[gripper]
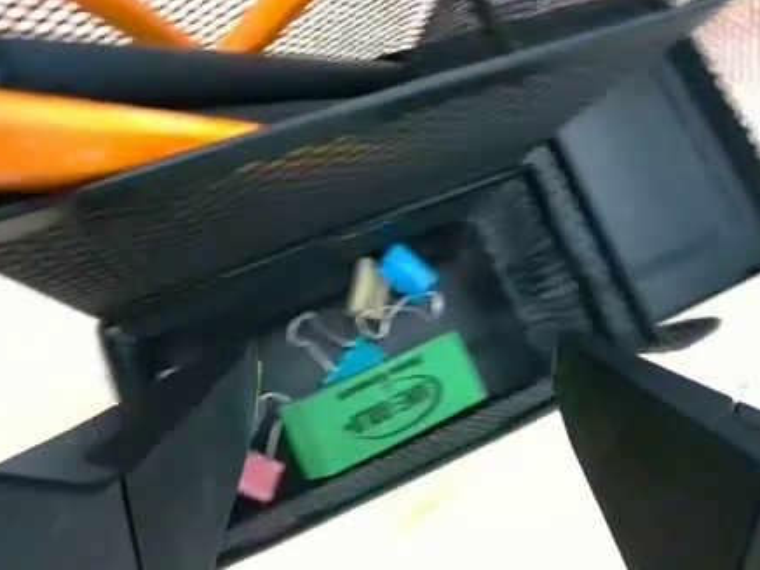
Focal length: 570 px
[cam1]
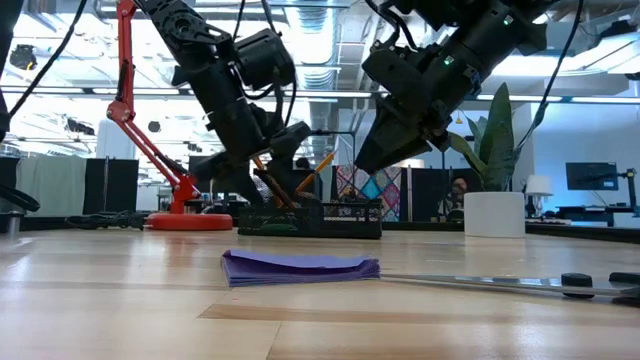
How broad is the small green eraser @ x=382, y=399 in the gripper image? roughly 1.9 centimetres
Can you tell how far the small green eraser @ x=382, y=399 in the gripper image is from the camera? About 14.1 centimetres from the camera.
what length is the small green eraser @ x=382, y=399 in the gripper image close to 5.1 centimetres
